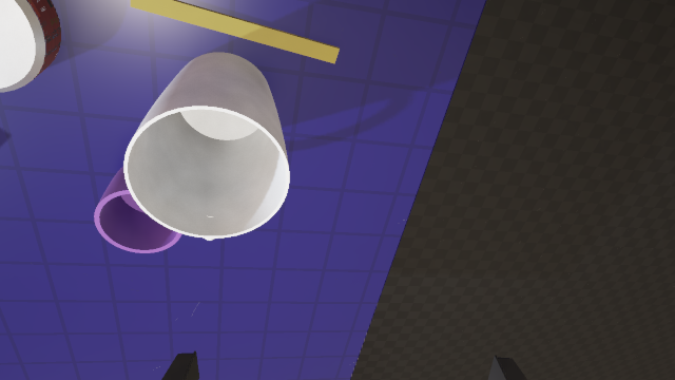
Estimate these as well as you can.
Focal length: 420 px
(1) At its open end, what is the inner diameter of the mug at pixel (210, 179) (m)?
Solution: 0.089m
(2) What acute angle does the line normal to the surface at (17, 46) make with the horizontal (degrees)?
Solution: 90 degrees
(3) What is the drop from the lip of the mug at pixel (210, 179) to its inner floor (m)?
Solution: 0.111m
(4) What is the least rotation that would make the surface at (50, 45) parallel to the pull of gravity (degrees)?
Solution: 1 degree
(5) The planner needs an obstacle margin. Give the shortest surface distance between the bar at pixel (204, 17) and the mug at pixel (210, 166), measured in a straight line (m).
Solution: 0.014m
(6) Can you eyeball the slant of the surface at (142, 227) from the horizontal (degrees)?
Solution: 87 degrees
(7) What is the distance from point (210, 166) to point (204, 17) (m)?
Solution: 0.107m
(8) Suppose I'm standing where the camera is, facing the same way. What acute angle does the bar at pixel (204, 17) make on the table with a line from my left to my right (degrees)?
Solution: 18 degrees
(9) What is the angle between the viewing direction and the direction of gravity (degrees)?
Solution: 37 degrees
